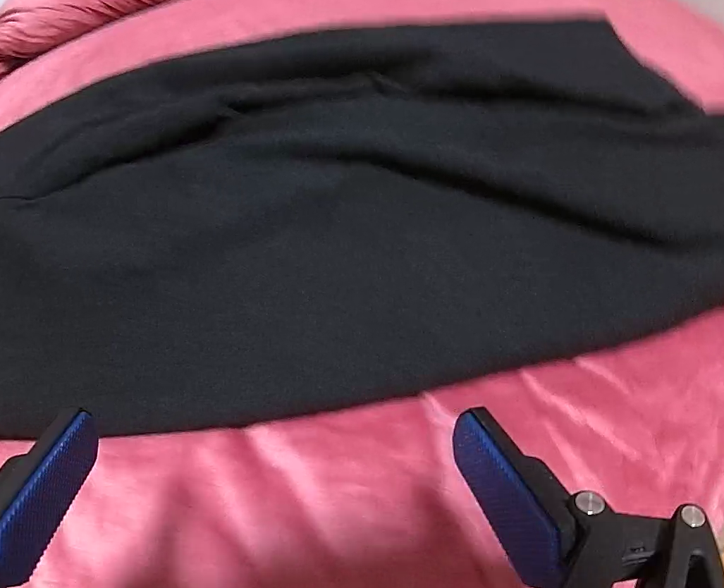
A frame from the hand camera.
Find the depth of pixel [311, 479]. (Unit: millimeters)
183
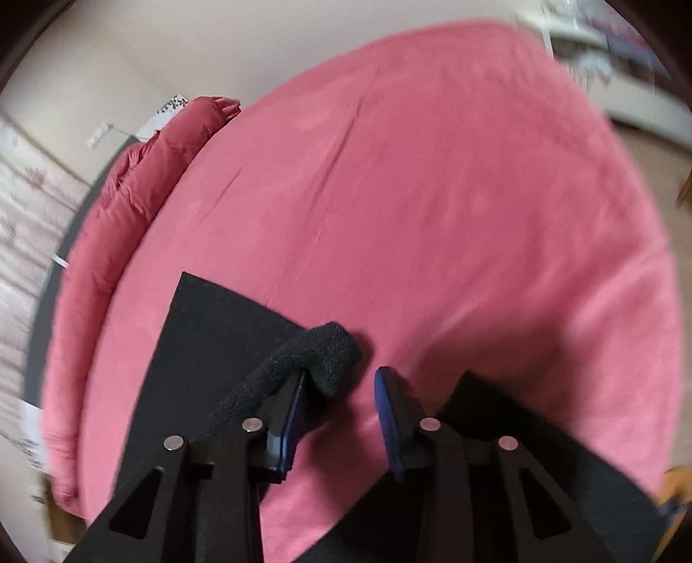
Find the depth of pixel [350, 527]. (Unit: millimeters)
97
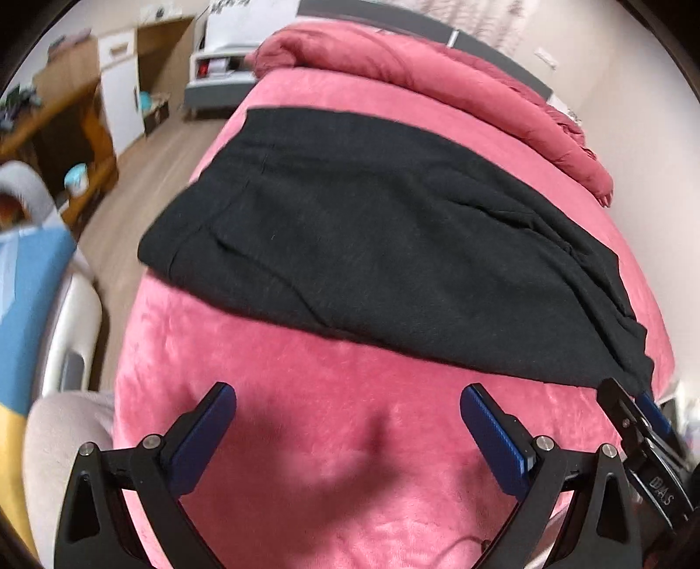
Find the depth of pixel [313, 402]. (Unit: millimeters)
181
